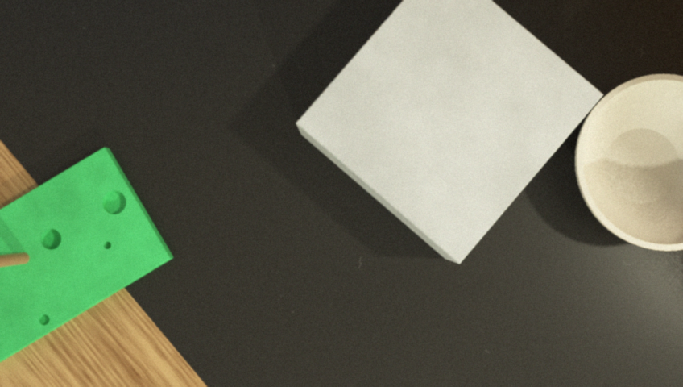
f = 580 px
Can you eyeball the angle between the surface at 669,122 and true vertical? 57 deg
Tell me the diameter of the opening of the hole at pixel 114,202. 20mm
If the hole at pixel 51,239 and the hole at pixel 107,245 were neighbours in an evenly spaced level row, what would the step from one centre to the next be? 48mm
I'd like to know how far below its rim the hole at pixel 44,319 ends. 5mm
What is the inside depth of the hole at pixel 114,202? 7mm
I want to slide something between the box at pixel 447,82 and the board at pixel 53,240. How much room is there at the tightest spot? 148mm
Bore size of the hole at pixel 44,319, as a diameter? 9mm
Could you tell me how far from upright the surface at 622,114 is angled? 54 deg
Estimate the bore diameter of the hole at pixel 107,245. 6mm
